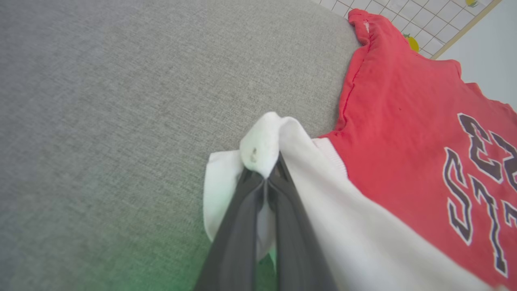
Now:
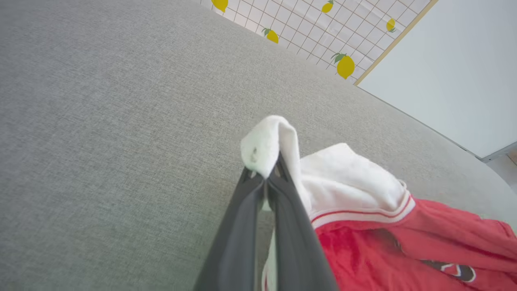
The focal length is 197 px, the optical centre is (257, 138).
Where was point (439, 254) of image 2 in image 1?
out of view
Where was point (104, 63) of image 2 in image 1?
[115, 15]
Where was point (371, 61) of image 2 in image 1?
[441, 44]
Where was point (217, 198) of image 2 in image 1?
hidden
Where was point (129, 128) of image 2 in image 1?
[130, 96]
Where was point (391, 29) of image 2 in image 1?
[472, 3]
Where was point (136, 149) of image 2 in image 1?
[135, 125]
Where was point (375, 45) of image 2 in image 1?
[447, 24]
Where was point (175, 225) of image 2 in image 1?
[178, 249]
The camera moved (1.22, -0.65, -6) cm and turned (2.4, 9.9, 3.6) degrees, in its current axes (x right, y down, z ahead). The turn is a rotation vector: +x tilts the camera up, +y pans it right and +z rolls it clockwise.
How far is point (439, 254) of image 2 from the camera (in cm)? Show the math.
In image 1: out of view, so can't triangulate
Depth ~ 17.3 cm
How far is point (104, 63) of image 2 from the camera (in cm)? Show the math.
In image 1: (115, 15)
Lens distortion: too large to triangulate
Depth ~ 18.4 cm
